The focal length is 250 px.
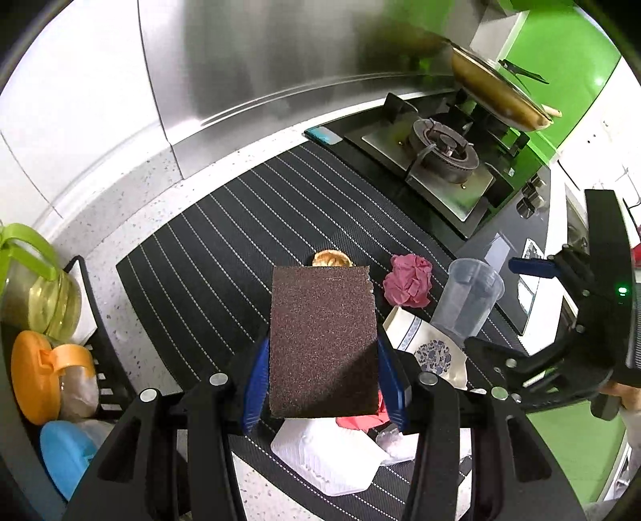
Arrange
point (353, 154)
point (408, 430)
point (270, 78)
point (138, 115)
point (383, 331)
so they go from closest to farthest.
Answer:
point (408, 430) < point (383, 331) < point (138, 115) < point (270, 78) < point (353, 154)

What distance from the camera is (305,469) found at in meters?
0.12

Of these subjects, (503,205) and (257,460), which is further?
(503,205)

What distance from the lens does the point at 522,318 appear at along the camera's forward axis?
24.4 cm

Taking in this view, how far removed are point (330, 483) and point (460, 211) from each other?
332 mm

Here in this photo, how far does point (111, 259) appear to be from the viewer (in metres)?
0.20

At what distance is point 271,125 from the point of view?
11.70 inches

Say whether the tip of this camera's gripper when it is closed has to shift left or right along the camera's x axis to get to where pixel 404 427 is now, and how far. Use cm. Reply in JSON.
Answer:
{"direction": "right", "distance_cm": 2.5}

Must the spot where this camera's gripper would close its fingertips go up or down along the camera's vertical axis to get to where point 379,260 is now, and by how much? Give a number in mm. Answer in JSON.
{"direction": "up", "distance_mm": 46}

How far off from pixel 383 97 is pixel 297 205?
36.4cm

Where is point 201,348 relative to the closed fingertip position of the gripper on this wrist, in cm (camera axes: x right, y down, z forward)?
(-10.4, 3.2, 5.7)

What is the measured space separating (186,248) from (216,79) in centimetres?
19.1

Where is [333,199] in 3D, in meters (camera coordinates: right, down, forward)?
(0.013, -0.082, 0.273)

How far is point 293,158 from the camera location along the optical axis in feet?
0.96

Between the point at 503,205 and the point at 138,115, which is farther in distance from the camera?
the point at 503,205

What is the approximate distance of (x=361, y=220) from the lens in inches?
10.49

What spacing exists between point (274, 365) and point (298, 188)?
221 mm

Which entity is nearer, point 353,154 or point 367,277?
point 367,277

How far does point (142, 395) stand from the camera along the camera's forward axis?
0.189 feet

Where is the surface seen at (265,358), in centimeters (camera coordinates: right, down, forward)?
(-2.3, 3.5, 9.4)

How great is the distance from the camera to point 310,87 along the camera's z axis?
28.8 centimetres

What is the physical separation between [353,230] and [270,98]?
20.8 centimetres

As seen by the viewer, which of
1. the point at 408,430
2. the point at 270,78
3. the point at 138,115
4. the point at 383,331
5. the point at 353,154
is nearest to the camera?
the point at 408,430

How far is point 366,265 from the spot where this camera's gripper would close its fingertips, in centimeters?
12.9

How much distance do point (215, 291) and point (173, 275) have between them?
49mm

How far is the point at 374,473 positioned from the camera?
127 millimetres

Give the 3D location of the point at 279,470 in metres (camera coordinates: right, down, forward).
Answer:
(-0.036, 0.166, 0.155)
